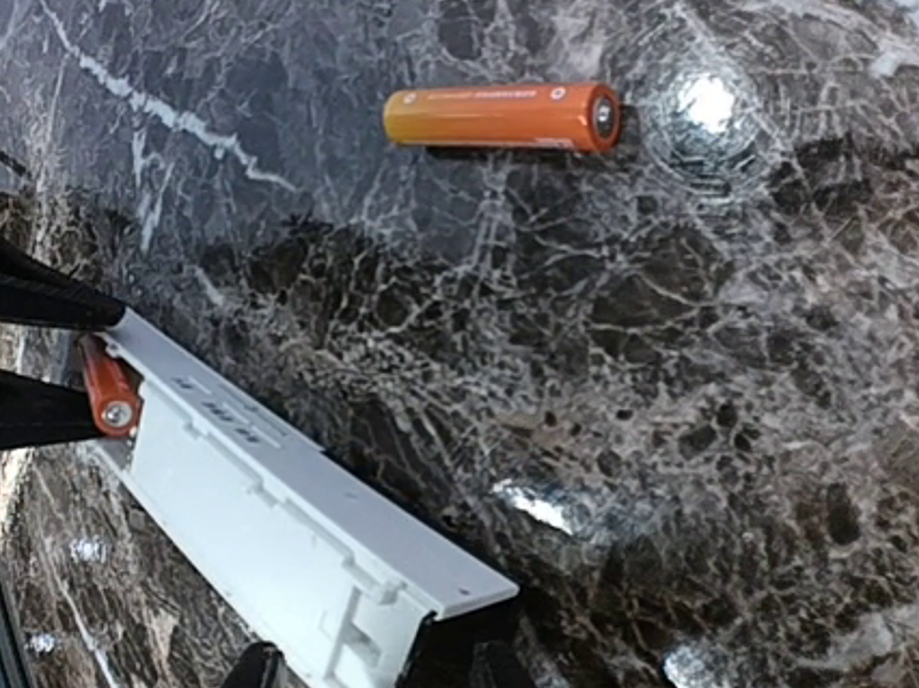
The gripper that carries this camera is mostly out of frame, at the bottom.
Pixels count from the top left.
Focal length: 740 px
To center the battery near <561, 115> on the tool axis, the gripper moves 1.0 inches to the right and 2.6 inches up.
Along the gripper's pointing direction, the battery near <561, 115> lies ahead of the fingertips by 1.7 inches.
